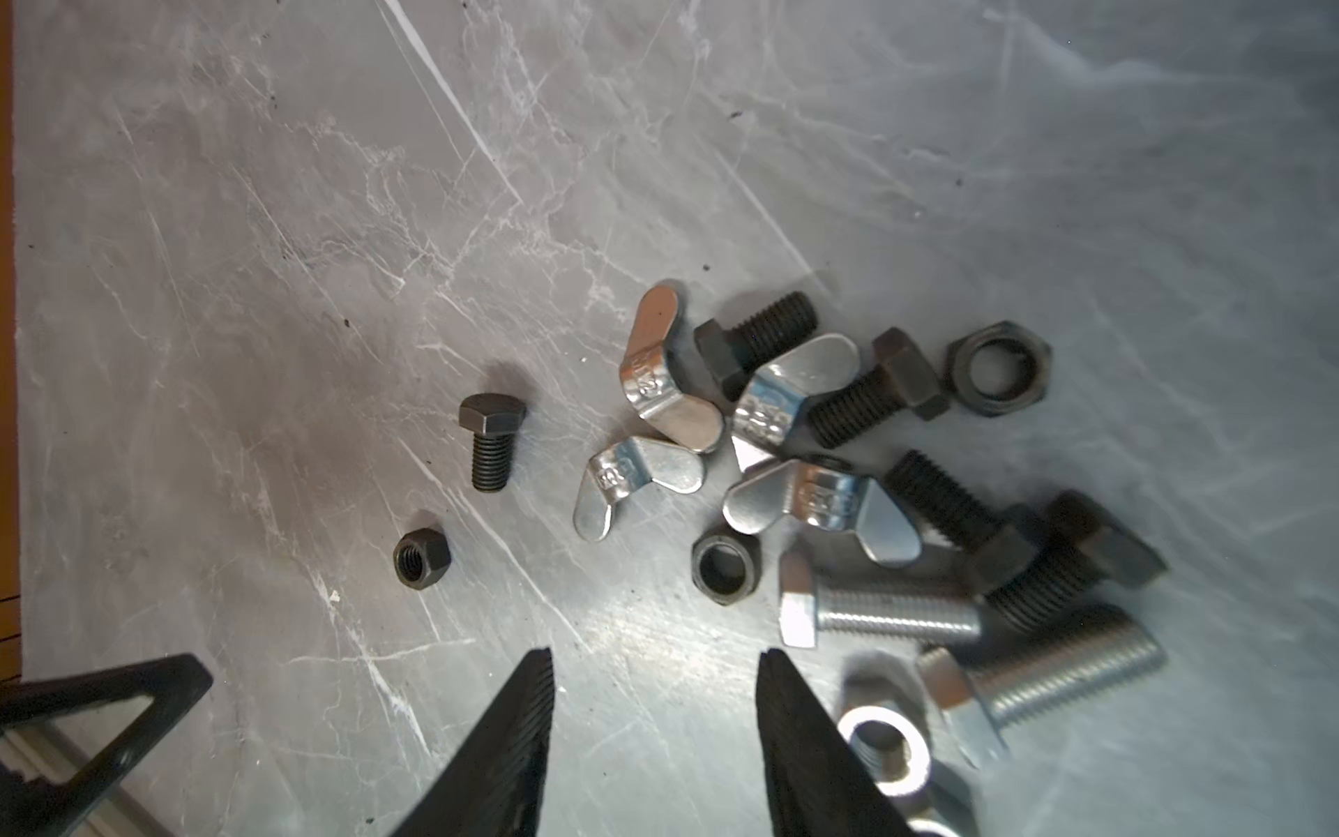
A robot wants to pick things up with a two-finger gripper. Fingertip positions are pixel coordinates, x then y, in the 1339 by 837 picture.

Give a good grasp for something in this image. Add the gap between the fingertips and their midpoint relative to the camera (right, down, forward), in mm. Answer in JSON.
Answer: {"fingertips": [[415, 504], [446, 608]], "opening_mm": 45, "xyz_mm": [-99, 62, 207]}

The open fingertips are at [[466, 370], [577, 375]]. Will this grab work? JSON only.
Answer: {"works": false, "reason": "slips"}

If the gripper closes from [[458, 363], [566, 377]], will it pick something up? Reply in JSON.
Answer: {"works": false, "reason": "slips"}

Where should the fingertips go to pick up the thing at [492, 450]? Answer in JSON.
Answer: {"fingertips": [[467, 440], [554, 448]]}

